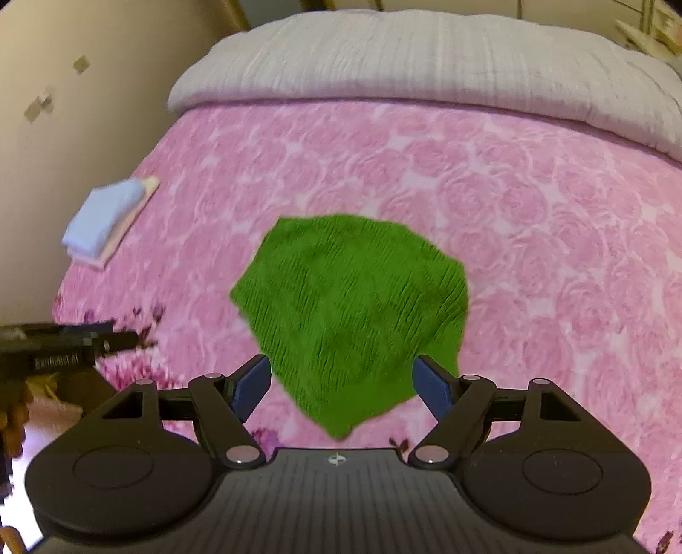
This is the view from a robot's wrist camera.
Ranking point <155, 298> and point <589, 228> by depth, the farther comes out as point <155, 298>.
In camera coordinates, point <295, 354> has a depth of 0.50 metres.
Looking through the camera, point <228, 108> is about 1.03 metres away.
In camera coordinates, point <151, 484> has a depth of 0.04 metres.
